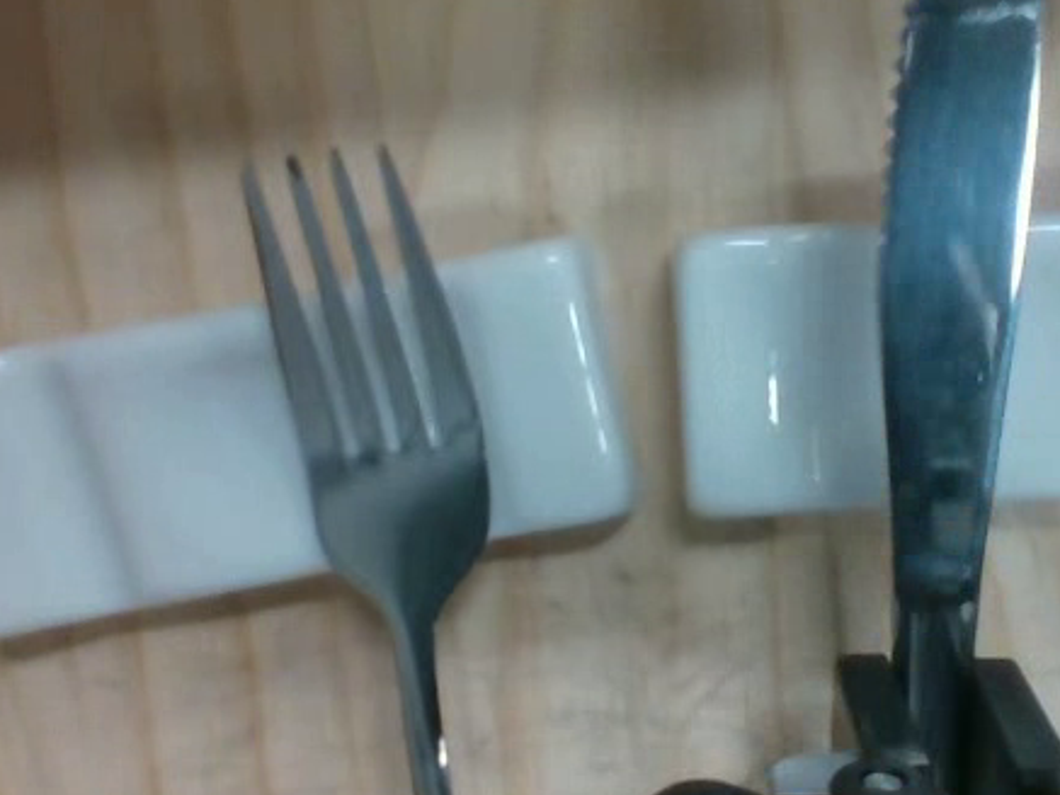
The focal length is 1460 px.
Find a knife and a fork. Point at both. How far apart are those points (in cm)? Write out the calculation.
Knife: pixel (964, 124), depth: about 16.9 cm
Fork: pixel (391, 459), depth: about 22.4 cm
Gap in the image plane: about 8.6 cm
Depth gap = 22.4 - 16.9 = 5.5 cm
Distance = sqrt(gap in the image plane^2 + depth gap^2) = sqrt(8.6^2 + 5.5^2) = 10.2 cm
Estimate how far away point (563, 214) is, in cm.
24.1
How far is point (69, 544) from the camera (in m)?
0.231
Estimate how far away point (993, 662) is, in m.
0.175
